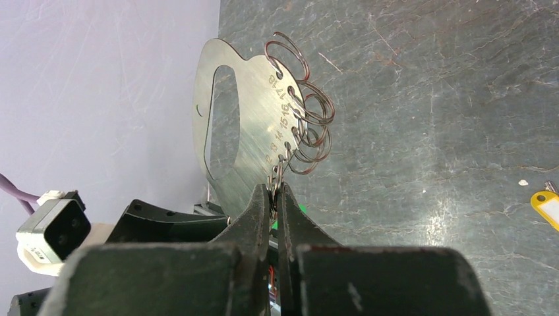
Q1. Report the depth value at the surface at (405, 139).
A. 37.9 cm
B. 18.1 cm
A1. A

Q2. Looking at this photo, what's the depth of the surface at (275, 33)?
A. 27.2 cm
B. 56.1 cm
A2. B

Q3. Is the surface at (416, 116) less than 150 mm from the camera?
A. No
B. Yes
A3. A

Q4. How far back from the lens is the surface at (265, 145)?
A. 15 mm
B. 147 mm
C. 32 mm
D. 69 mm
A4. B

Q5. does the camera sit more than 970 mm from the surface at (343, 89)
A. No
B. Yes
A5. A

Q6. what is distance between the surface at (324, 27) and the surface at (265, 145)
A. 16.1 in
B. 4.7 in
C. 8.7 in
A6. A

